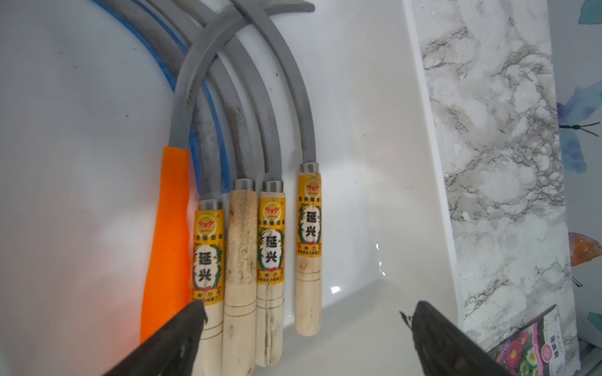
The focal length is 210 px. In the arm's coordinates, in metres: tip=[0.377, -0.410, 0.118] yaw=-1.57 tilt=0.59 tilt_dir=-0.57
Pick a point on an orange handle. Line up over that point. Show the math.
Orange handle: pixel (168, 227)
Spot straight below the gripper: (272, 263)
Error right in the picture ≈ -0.072 m
Error up in the picture ≈ 0.028 m
Picture right, in the arm's axes = (cos(yaw), sin(yaw)) = (cos(-1.57), sin(-1.57)) = (0.001, -1.000)
Picture up, in the arm's axes = (-sin(yaw), cos(yaw)) = (1.000, 0.001)
Move = error right * picture right + error up * picture up = -0.072 * (0.001, -1.000) + 0.028 * (1.000, 0.001) = (0.028, 0.072) m
New position = tip + move = (0.377, -0.410) + (0.028, 0.072) = (0.405, -0.338) m
Distance to move = sqrt(0.028^2 + 0.072^2) = 0.077 m
Lined up before the move (within 0.02 m)? 0.077 >= 0.02, so no
